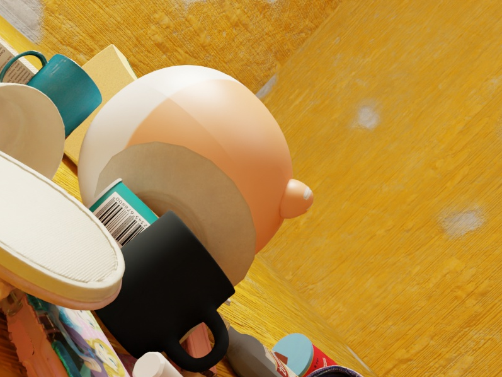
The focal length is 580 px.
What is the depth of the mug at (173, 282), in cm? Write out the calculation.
Endpoints: (122, 246), (216, 364)
Real size ≈ 11.8 cm
Size in pixels = √((216 − 122)² + (364 − 246)²) = 151 px
Depth = focal length × real size ÷ size in pixels = 580 × 11.8 ÷ 151 = 45.3 cm
